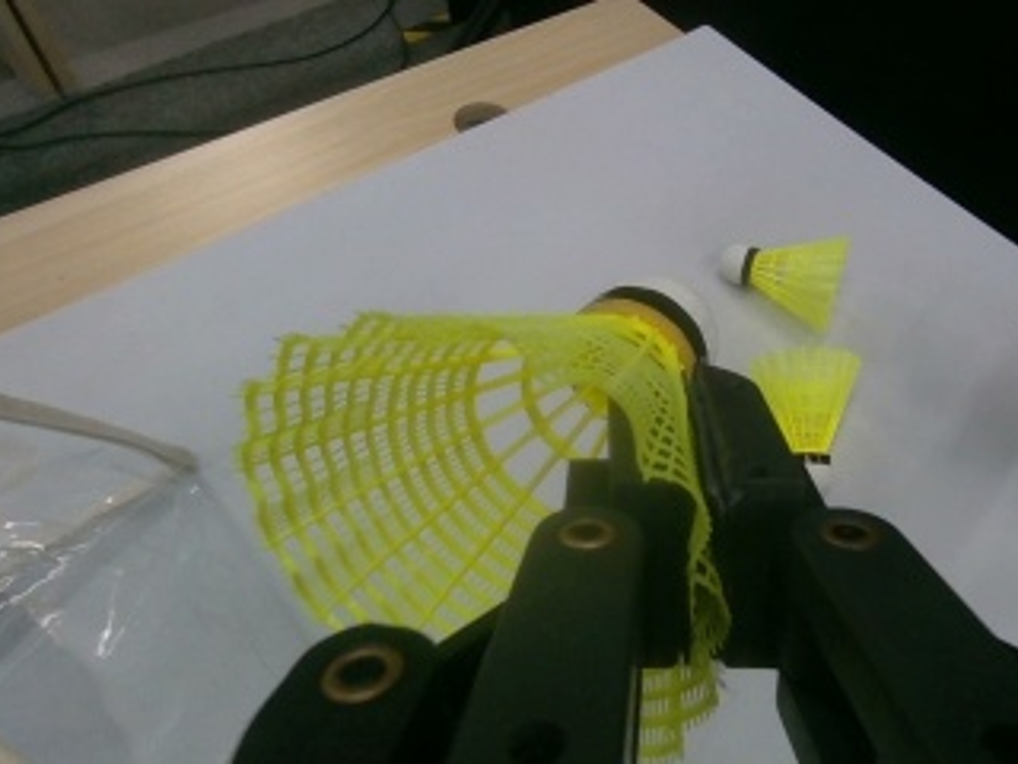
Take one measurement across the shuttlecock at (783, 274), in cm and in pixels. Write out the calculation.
Real span ≈ 7.5 cm
Edge pixels: (724, 261), (836, 286)
Span in the image = sqrt((836 - 724)^2 + (286 - 261)^2) = 115 px
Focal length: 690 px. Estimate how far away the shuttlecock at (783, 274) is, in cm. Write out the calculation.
Depth = focal length * real span / span in the image = 690 * 7.5 / 115 = 45.0 cm
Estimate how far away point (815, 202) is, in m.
0.538
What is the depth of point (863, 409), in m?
0.441
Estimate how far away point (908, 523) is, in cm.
40.3
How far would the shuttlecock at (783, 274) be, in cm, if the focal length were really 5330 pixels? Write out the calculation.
Depth = focal length * real span / span in the image = 5330 * 7.5 / 115 = 347.6 cm
